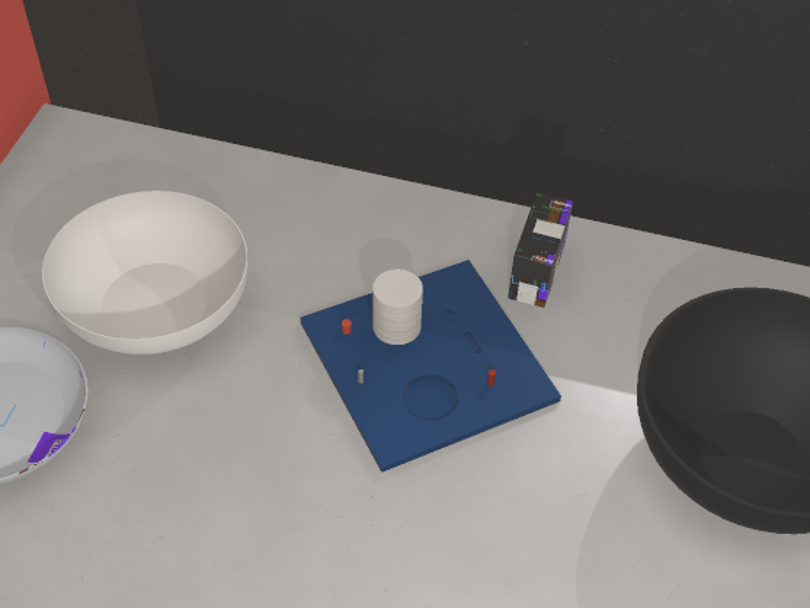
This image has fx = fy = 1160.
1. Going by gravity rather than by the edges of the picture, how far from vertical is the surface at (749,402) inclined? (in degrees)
59
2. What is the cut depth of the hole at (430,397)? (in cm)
0.7
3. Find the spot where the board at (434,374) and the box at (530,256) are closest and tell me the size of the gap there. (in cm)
1.6
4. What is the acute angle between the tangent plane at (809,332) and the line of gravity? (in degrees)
19
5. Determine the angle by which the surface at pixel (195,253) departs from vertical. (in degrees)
56
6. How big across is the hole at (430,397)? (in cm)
5.3
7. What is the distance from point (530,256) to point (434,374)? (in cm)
14.8
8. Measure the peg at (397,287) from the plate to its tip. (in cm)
5.7
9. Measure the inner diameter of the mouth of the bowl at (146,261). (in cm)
18.7
